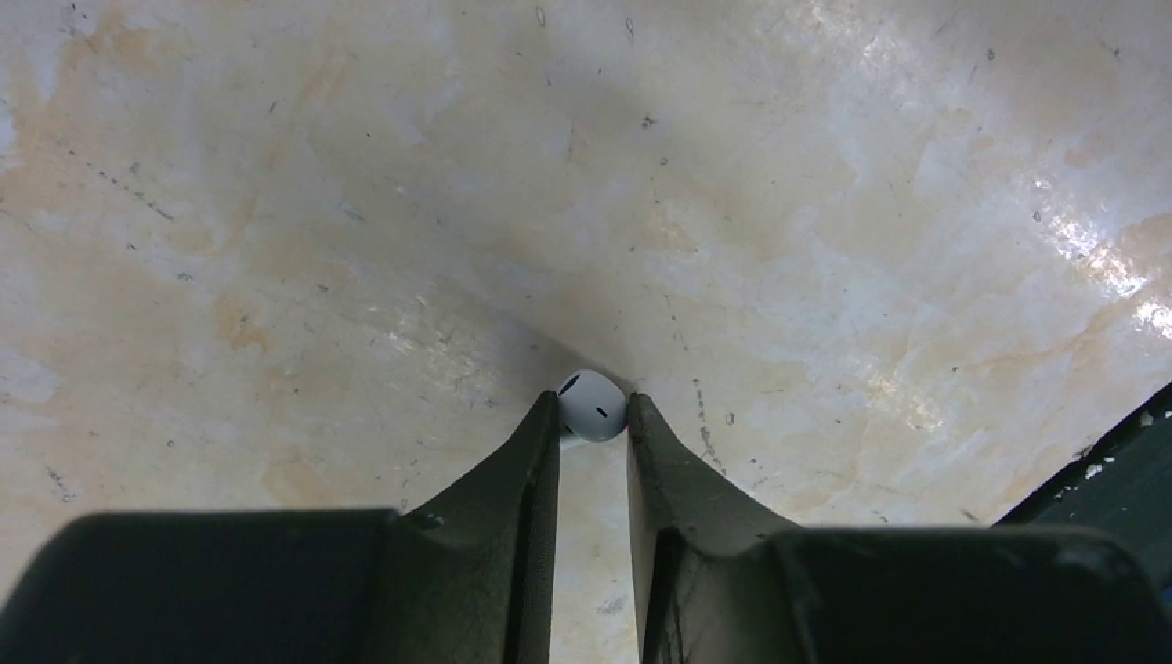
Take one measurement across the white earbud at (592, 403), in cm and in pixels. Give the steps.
True size ≈ 1.8 cm
Endpoints: (592, 371), (592, 440)
Size in the image = 440 - 371 = 69 px
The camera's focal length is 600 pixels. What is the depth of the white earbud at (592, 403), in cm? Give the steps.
Depth = focal length * true size / size in the image = 600 * 1.8 / 69 = 15.7 cm
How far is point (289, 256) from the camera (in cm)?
13.3
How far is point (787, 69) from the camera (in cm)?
12.2
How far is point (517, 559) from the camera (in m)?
0.08
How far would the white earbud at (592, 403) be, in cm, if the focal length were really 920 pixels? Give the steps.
Depth = focal length * true size / size in the image = 920 * 1.8 / 69 = 24.0 cm
